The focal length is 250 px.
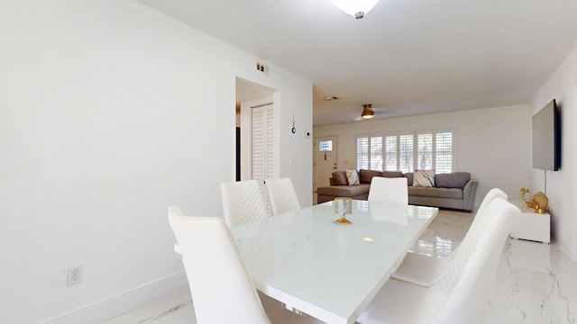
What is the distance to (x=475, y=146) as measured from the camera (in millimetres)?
5852

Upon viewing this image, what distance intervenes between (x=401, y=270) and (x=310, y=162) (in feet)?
7.88

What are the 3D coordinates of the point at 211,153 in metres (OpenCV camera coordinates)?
(-0.74, -0.08, 2.42)

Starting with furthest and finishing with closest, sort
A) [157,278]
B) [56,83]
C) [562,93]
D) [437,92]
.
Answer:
1. [437,92]
2. [562,93]
3. [157,278]
4. [56,83]

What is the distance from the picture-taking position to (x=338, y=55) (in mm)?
2799

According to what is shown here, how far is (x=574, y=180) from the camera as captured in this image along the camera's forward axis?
105 inches

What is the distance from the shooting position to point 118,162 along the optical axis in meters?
1.82

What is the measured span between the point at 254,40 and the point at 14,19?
166 cm

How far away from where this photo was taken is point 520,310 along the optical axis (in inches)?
70.6

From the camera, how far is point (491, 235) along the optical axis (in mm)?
775

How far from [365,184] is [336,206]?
18.2 feet

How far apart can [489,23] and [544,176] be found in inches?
128

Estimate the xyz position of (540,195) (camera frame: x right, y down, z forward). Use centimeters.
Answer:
(346, 46, 346)

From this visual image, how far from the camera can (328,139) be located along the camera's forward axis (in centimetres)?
834

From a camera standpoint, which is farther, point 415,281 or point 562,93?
point 562,93

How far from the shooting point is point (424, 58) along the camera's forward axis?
288 centimetres

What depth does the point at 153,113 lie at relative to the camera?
2.02m

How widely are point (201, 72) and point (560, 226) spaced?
14.9 ft

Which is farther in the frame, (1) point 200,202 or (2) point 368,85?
(2) point 368,85

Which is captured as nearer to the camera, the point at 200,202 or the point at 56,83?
the point at 56,83

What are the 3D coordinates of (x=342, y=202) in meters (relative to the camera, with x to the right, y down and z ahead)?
(0.34, 0.26, 1.62)

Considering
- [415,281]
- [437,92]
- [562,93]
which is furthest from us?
[437,92]

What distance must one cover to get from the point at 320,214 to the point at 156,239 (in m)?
1.33
